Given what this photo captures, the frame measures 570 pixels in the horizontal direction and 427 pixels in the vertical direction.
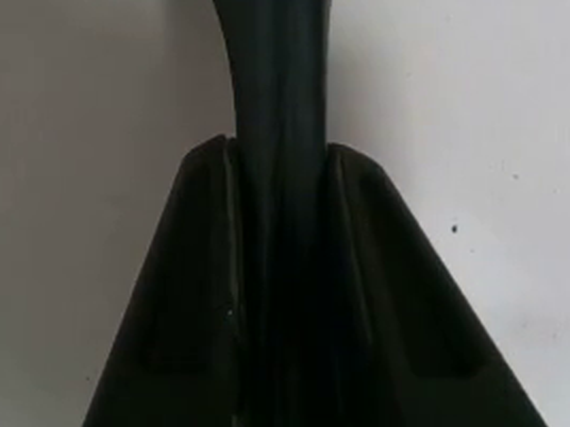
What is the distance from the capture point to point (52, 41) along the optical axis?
0.484ft

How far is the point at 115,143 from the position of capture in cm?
15.3

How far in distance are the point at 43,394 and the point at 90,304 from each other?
0.024 m

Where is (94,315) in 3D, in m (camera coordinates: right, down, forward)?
(-0.044, 0.023, 0.157)

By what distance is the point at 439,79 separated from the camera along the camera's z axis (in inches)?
6.49

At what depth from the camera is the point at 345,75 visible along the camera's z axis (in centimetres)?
16.0

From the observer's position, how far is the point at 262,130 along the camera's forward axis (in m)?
0.111

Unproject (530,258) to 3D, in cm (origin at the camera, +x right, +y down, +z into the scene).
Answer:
(6.0, 1.1, 17.7)

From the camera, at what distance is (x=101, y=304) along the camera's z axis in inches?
6.18

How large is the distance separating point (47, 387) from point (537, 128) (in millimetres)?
131

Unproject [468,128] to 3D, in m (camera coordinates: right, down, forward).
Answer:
(0.043, -0.020, 0.168)

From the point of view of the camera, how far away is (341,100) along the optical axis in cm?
16.0

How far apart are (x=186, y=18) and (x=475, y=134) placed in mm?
73

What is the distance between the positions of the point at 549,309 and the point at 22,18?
0.144 meters

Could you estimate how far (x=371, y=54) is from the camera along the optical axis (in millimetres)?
160

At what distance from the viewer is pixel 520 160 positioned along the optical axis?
17.2 centimetres

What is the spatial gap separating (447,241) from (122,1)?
94 millimetres
